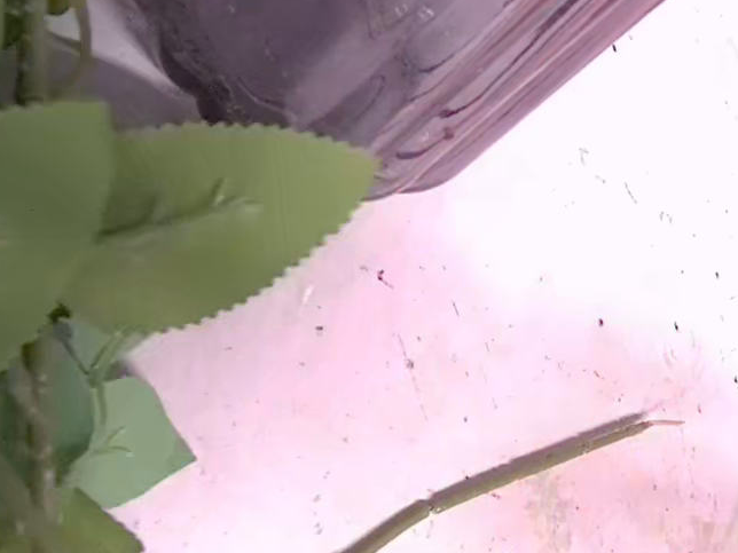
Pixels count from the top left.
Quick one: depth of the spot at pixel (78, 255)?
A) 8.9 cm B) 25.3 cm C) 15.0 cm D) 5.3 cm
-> C
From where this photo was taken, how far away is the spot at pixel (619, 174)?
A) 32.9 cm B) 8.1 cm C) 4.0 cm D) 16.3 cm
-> A
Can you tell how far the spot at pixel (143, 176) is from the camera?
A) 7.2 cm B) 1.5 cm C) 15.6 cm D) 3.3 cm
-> C
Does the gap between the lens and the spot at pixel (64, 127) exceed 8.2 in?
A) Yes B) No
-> B
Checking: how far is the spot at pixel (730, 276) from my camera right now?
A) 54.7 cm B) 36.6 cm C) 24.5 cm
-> B
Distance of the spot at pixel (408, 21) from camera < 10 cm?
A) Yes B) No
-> B
